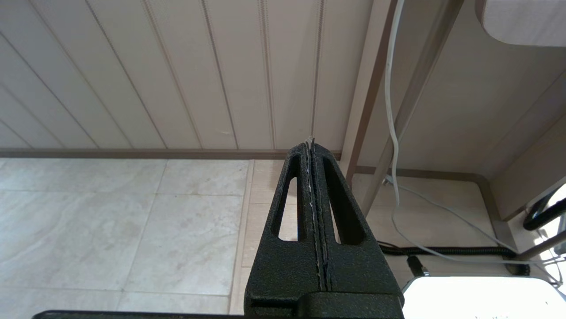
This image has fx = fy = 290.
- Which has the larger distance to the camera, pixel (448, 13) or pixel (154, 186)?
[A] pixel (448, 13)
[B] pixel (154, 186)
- [B]
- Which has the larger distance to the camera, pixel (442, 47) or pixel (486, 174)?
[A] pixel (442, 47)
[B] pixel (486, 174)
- [B]
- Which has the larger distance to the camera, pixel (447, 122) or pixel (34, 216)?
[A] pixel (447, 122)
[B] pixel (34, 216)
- [B]
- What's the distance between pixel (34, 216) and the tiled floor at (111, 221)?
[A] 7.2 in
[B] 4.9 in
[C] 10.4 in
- [C]
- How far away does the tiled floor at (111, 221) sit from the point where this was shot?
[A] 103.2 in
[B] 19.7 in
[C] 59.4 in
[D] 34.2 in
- [D]
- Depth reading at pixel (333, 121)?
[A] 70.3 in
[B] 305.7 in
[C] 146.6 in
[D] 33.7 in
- [D]
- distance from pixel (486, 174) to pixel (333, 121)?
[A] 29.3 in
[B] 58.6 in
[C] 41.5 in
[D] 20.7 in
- [D]
